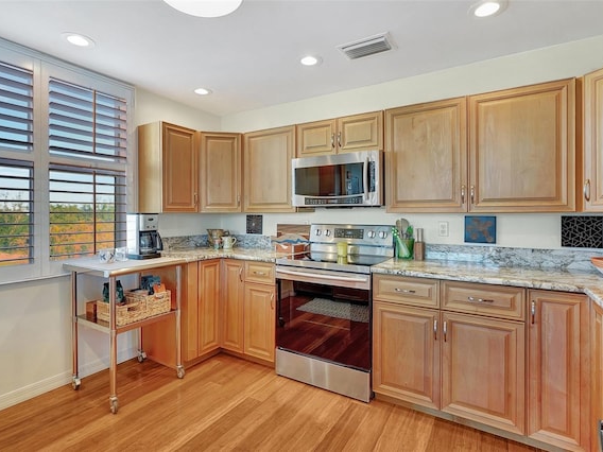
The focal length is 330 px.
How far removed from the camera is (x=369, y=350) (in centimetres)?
236

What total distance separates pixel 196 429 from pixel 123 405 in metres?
0.63

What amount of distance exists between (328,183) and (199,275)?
4.47 ft

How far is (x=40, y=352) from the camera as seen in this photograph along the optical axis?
2.38m

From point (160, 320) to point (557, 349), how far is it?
2.71 metres

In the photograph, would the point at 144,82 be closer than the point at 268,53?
No

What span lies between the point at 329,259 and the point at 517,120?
163 cm

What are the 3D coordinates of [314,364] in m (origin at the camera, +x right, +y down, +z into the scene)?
(0.10, 1.06, 2.56)

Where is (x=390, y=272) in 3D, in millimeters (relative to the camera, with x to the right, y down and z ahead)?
(594, 311, 2247)

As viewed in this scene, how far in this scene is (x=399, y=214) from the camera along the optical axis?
2.84m

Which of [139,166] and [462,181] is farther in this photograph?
[139,166]

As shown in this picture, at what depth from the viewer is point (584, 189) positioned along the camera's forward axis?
6.43 feet

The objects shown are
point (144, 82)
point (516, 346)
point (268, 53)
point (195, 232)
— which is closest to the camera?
point (516, 346)

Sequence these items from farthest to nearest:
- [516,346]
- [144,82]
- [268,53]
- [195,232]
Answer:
[195,232]
[144,82]
[268,53]
[516,346]

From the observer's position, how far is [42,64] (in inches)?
92.2

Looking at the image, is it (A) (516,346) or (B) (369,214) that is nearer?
(A) (516,346)

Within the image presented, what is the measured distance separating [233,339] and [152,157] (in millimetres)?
1777

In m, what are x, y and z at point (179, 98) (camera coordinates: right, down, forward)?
(-1.20, -1.26, 3.25)

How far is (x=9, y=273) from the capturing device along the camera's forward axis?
2.19m

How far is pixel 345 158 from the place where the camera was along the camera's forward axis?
2688 millimetres

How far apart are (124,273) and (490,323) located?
7.73 feet

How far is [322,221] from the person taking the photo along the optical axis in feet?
10.5

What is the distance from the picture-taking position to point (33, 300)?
2338mm
